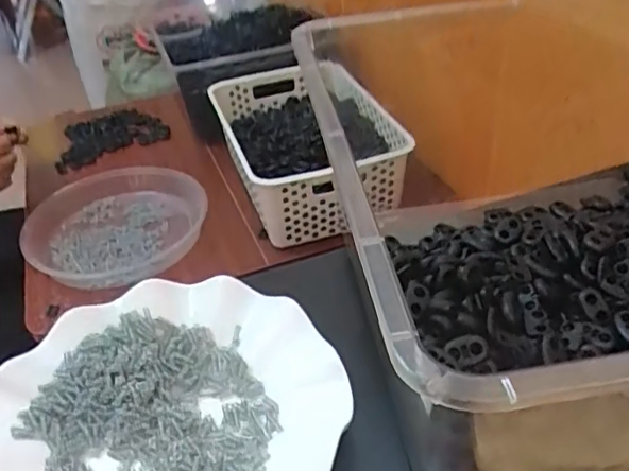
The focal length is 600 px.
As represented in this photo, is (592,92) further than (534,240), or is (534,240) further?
(592,92)

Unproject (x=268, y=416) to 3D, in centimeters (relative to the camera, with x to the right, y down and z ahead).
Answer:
(-2.4, 9.5, 31.6)

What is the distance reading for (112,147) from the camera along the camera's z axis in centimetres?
105.5

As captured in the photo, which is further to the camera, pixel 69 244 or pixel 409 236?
pixel 69 244

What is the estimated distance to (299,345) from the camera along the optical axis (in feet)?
1.12

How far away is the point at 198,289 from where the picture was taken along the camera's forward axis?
0.38 m

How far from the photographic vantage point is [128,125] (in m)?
1.11

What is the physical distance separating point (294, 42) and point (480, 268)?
17.8cm

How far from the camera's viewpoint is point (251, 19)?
1.12 metres

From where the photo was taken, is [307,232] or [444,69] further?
[444,69]

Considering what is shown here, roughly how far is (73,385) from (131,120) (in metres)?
0.87

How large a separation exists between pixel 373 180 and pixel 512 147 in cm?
16.7

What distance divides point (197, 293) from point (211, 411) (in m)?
0.08

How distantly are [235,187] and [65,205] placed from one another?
0.838 ft

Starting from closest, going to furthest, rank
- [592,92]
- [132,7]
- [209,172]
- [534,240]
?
[534,240] < [592,92] < [209,172] < [132,7]

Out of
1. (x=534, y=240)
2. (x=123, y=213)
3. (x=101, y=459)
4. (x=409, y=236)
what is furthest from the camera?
(x=123, y=213)

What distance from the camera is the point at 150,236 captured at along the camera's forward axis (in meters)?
0.81

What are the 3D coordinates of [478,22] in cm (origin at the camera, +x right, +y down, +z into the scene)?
(22.8, -29.6, 83.9)

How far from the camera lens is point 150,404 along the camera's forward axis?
320 mm

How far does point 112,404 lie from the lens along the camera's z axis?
31.7cm

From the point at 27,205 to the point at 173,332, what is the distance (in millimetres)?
791

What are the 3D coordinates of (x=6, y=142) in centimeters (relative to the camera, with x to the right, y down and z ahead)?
(-43.9, -13.3, 86.2)

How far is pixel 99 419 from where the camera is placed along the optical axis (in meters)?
0.32
